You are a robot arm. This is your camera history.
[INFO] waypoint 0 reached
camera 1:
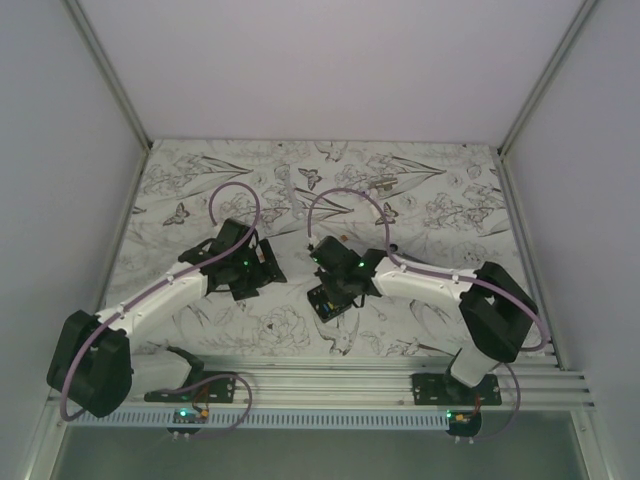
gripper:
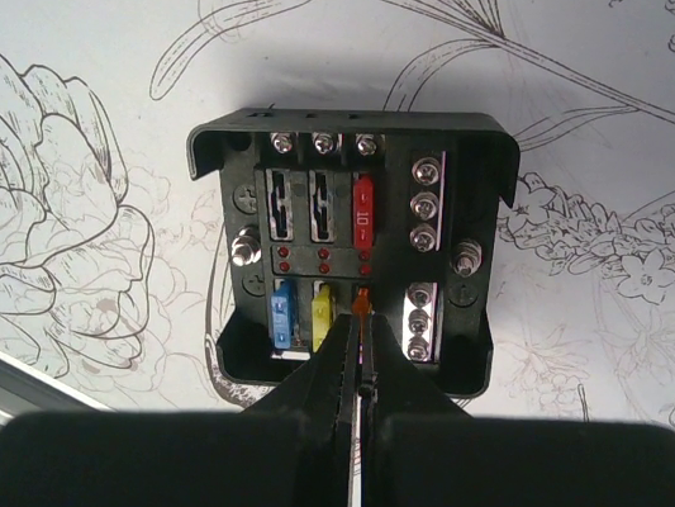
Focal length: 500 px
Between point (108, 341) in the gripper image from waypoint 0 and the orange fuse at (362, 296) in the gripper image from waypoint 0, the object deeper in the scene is point (108, 341) in the gripper image from waypoint 0.
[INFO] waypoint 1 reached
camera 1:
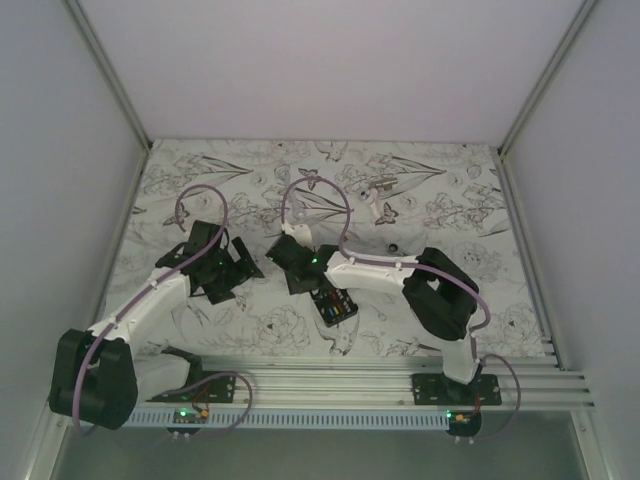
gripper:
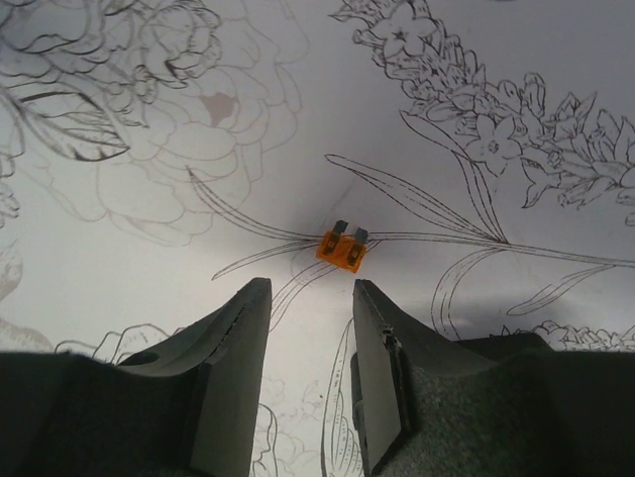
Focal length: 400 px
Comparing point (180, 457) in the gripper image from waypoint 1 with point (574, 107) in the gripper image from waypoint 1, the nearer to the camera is point (180, 457) in the gripper image from waypoint 1.
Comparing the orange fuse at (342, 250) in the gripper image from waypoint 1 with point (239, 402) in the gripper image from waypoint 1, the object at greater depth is the orange fuse at (342, 250) in the gripper image from waypoint 1.
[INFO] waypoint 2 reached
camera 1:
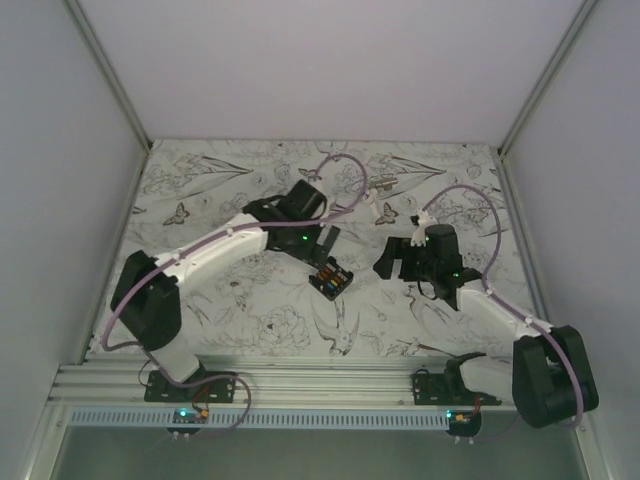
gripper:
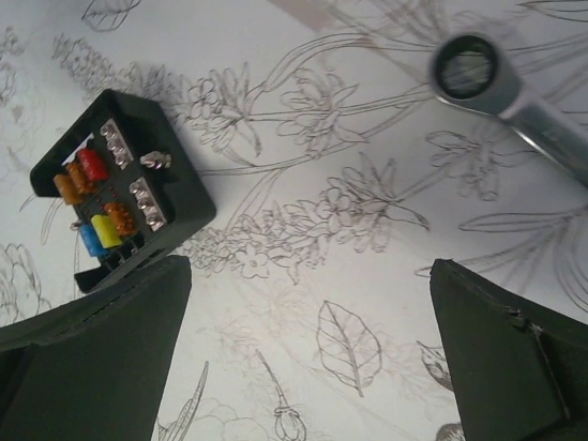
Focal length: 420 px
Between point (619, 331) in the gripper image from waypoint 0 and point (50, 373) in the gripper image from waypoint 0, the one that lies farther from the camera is point (50, 373) in the gripper image from waypoint 0.
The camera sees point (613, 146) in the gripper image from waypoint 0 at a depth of 0.151 m.
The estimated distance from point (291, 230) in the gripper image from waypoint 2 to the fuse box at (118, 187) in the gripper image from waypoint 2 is 0.103 m.
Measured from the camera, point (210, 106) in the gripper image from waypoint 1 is 0.153 m away.
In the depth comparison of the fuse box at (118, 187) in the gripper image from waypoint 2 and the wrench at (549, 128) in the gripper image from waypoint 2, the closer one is the wrench.
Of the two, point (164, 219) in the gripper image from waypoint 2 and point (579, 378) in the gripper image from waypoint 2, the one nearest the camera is point (579, 378) in the gripper image from waypoint 2.
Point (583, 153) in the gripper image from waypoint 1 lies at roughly 0.152 m from the camera.
